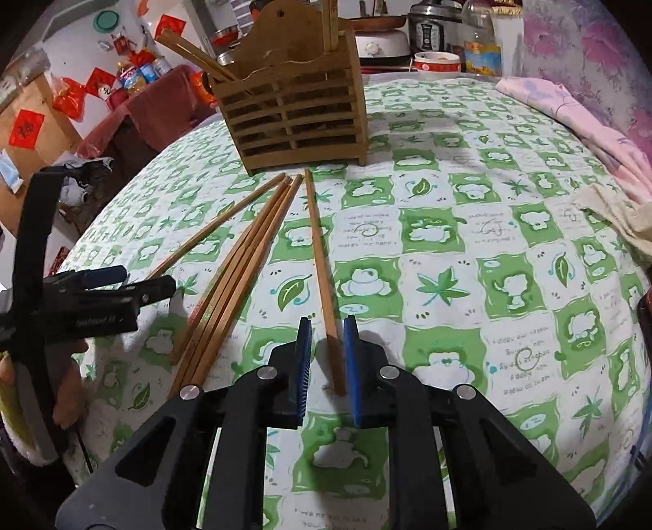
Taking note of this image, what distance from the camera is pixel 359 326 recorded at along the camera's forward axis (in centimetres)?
13.2

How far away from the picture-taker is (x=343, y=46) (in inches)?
5.88

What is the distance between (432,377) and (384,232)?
0.329 feet

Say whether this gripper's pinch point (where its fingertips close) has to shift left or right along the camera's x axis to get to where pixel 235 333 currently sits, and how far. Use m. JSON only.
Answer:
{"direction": "left", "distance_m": 0.058}

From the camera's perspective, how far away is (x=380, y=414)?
63mm

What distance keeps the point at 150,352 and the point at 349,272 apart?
0.521ft

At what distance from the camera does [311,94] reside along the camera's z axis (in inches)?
7.57

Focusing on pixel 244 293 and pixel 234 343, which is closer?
pixel 234 343

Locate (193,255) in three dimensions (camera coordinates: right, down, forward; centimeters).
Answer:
(-11.9, -0.5, 20.3)

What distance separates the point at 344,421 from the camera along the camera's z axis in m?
0.10

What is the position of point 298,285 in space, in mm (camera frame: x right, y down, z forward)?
(-18, 15, 158)

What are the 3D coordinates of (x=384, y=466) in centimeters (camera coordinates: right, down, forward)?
(2.6, 9.1, 8.2)

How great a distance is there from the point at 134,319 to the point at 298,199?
16.3cm

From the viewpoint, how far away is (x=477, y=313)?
4.62 inches

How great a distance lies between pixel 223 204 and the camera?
244 mm

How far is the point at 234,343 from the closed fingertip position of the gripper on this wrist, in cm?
6.0

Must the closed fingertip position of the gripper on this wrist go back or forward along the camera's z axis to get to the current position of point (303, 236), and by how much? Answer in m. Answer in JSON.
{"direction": "forward", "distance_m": 0.057}

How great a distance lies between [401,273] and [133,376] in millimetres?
207

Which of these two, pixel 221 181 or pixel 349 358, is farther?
pixel 221 181

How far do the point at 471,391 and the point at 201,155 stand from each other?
0.47 m

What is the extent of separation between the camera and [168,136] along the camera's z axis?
142.5 centimetres

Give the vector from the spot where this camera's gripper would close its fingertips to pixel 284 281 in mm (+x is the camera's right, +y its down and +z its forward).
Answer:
(-29, -24, 34)

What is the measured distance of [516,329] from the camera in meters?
0.10

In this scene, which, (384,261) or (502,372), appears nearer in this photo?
(502,372)

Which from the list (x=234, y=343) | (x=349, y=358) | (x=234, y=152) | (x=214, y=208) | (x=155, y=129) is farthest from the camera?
(x=155, y=129)

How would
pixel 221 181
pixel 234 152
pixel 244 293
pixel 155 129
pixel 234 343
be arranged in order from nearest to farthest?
pixel 234 343 → pixel 244 293 → pixel 221 181 → pixel 234 152 → pixel 155 129

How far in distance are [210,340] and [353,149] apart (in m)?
0.21
